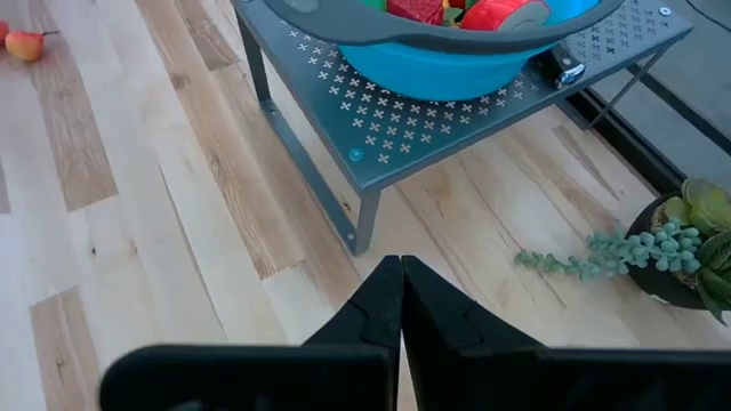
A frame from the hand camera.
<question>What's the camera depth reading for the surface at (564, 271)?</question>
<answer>34 cm</answer>
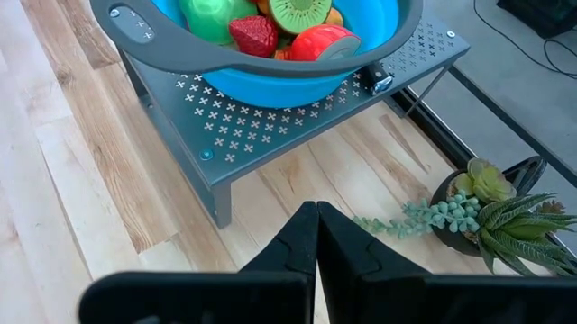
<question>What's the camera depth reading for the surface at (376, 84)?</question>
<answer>26 cm</answer>
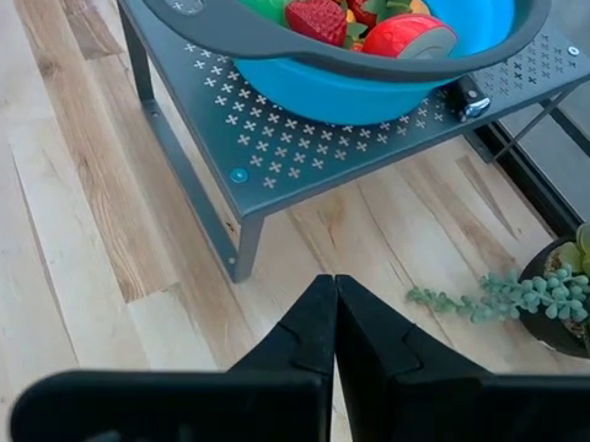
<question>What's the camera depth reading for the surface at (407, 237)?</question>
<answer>38 cm</answer>
